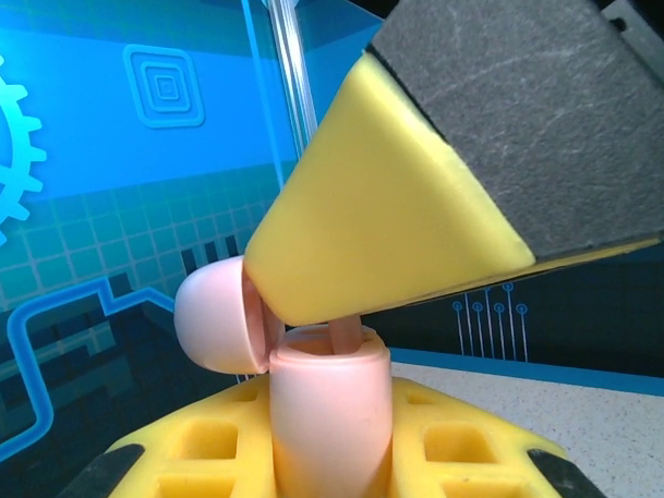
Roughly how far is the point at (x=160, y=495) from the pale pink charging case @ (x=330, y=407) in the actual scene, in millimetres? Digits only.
25
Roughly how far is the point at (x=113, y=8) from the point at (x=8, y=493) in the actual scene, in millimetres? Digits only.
597
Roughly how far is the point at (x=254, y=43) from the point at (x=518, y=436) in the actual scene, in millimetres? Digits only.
822
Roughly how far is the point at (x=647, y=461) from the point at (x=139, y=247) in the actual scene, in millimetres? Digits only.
661
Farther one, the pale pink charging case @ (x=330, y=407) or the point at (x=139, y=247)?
point at (x=139, y=247)
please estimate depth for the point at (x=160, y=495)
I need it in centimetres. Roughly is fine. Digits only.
5
